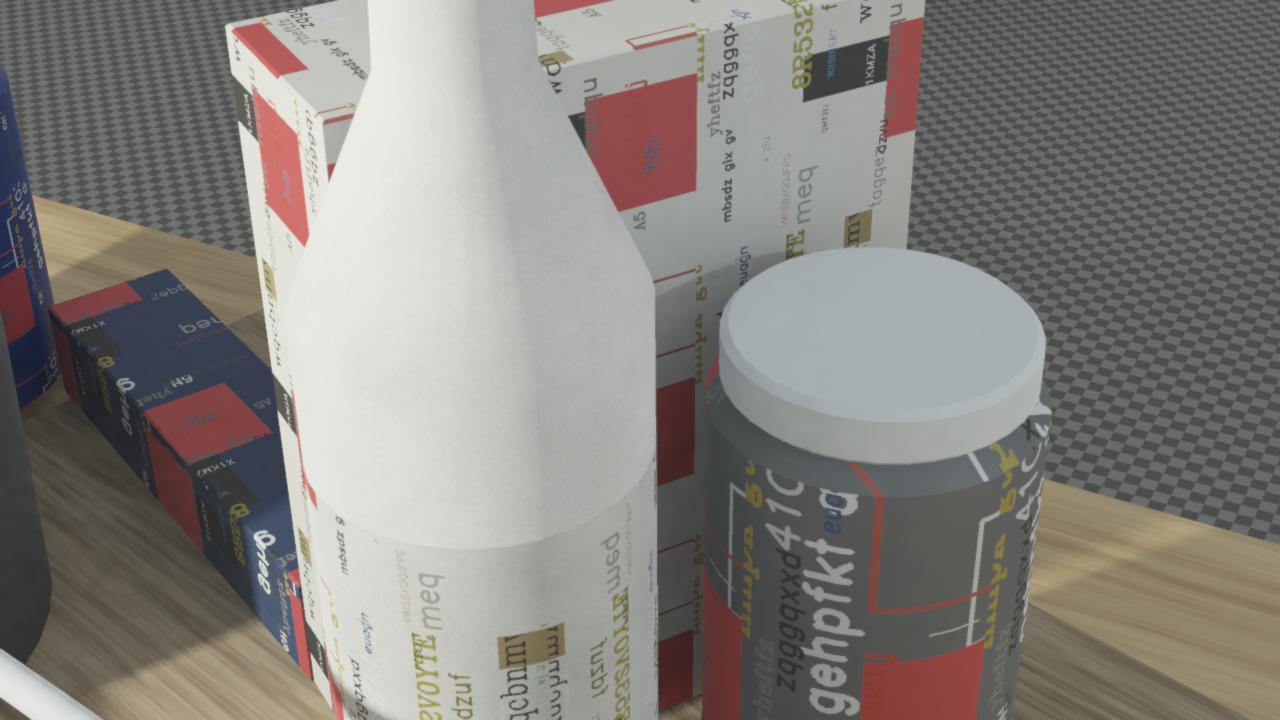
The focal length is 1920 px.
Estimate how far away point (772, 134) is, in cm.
47.5
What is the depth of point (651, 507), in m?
0.413
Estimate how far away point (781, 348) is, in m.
0.443
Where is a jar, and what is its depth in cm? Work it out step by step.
Pixel: (871, 491)
Edges: (704, 482), (1042, 486)
Size in the image = √((1042 − 704)² + (486 − 482)²) = 338 px
Real size ≈ 8.0 cm
Depth = focal length × real size / size in the image = 1920 × 8.0 / 338 = 45.4 cm
